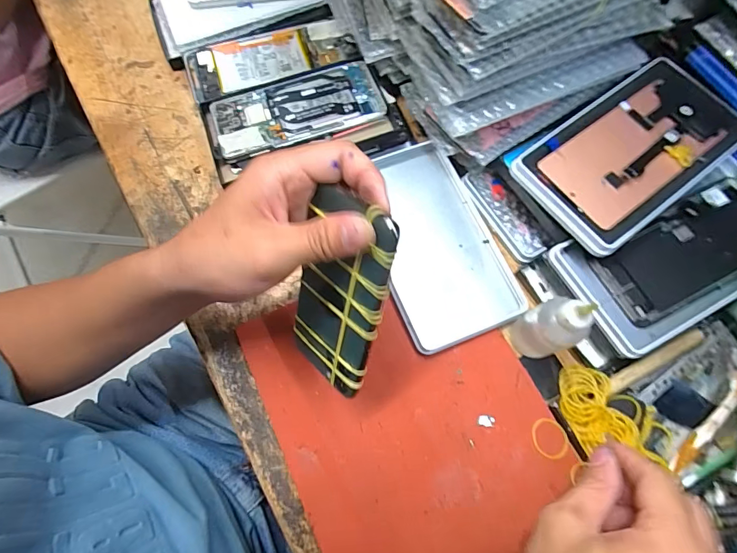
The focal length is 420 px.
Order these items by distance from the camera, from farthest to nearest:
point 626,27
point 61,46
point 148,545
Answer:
point 61,46 → point 626,27 → point 148,545

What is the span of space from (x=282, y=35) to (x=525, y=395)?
42.5cm

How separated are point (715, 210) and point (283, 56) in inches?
16.49

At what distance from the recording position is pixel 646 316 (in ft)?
1.108

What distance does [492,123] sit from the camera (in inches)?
14.11

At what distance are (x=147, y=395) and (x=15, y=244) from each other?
50.0 cm

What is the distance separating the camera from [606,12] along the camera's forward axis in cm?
31.8

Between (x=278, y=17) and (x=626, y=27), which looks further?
(x=278, y=17)

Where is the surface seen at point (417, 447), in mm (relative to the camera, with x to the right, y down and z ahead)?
(37, 134, 328)

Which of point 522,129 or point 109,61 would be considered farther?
point 109,61

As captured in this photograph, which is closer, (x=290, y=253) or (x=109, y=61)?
(x=290, y=253)

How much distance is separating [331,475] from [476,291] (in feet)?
0.624

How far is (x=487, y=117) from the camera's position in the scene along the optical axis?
351 mm

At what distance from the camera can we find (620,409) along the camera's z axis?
33.1 centimetres

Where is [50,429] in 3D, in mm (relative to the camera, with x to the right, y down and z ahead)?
(-244, 117, 305)

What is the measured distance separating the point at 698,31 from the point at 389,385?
37.4cm

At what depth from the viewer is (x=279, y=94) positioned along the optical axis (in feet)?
1.320

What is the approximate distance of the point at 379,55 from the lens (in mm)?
397

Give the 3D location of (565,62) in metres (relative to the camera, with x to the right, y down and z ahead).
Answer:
(0.162, -0.177, 0.353)

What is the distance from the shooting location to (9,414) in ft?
0.918

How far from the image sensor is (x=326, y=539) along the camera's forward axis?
305 millimetres

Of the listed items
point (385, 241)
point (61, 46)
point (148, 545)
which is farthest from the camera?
point (61, 46)

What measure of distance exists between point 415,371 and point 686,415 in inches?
8.40
